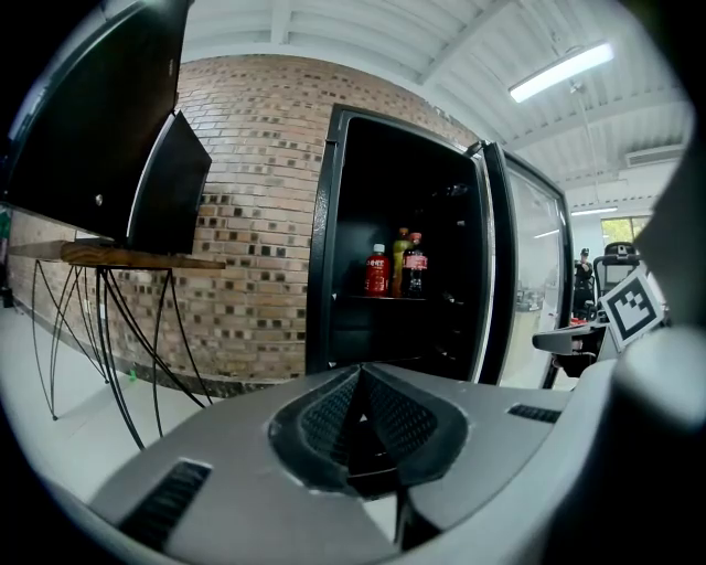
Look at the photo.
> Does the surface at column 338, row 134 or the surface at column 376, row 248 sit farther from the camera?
The surface at column 376, row 248 is farther.
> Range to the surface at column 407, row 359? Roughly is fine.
I'd estimate 0.37 m.
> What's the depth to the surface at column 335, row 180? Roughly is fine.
The depth is 0.24 m.
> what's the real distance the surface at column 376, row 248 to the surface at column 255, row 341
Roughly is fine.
~0.77 m
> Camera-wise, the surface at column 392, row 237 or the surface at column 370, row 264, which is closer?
The surface at column 370, row 264, by the look of it.
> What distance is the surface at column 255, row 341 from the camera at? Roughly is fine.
0.76 m or so.
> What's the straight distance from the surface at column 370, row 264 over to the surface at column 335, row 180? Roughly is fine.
Somewhere around 0.25 m.
